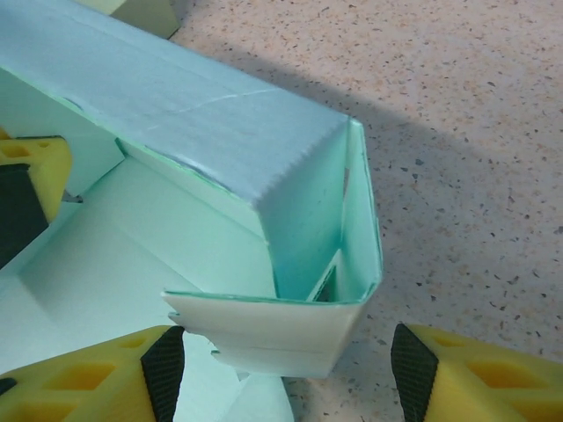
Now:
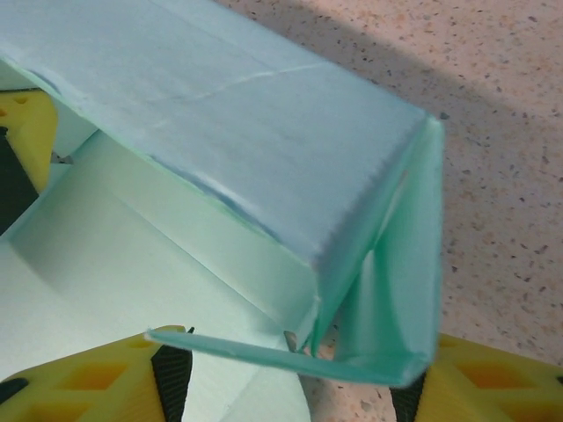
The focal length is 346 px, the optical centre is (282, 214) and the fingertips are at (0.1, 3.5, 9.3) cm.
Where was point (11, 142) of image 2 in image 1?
[31, 176]
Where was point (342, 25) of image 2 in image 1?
[329, 88]
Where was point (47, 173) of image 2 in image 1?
[57, 205]
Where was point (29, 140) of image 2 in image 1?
[46, 175]
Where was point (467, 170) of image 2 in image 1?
[441, 209]
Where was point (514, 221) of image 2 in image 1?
[486, 254]
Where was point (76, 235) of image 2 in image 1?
[80, 267]
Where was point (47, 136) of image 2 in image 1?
[62, 174]
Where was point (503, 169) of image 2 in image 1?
[474, 207]
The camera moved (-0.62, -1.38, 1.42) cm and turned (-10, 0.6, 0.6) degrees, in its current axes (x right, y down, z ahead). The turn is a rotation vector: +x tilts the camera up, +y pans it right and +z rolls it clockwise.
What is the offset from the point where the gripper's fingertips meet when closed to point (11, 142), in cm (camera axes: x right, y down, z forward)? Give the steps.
In image 1: (31, 176)
Lens distortion: small
Without the rotation = (31, 176) rotated by (10, -0.6, -0.6) degrees = (16, 115)
Parallax in y = 115 - 142 = -27 px
Pixels from centre = 115 - 214 = -99 px
Depth = (focal length * move down - pixels from centre * move ahead) / parallax = (346 * (-1.38) - (-99) * 1.42) / (-27) = (-477.48 - (-140.58)) / (-27) = -336.9 / (-27) = 12.5 cm
Right of the camera: about -10.0 cm
Down from the camera: about -2.6 cm
Offset = (right, down, depth) - fingertips = (-10.0, -2.6, 12.5) - (0.1, 3.5, 9.3) = (-10.1, -6.1, 3.2) cm
If I closed now, would that point be between the fingertips? no
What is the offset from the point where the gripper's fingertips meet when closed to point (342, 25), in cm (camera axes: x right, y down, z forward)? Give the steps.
In image 1: (329, 88)
Lens distortion: small
Without the rotation = (329, 88) rotated by (10, -0.6, -0.6) degrees = (327, 14)
Parallax in x = 327 - 342 = -15 px
Pixels from centre = 327 - 282 = 45 px
Depth = (focal length * move right - pixels from centre * move ahead) / parallax = (346 * (-0.62) - 45 * 1.42) / (-15) = (-214.52 - 63.9) / (-15) = -278.42 / (-15) = 18.6 cm
Right of the camera: about 3.3 cm
Down from the camera: about -10.3 cm
Offset = (right, down, depth) - fingertips = (3.3, -10.3, 18.6) - (0.1, 3.5, 9.3) = (3.2, -13.8, 9.3) cm
If I closed now, would that point be between the fingertips? no
